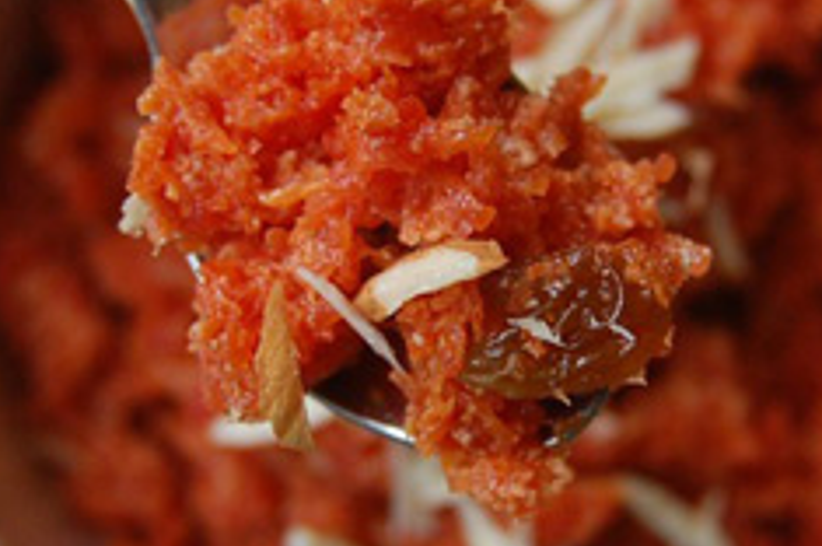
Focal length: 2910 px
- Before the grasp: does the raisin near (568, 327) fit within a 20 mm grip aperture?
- Yes.
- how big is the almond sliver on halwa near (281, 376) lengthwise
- Roughly 11 mm.
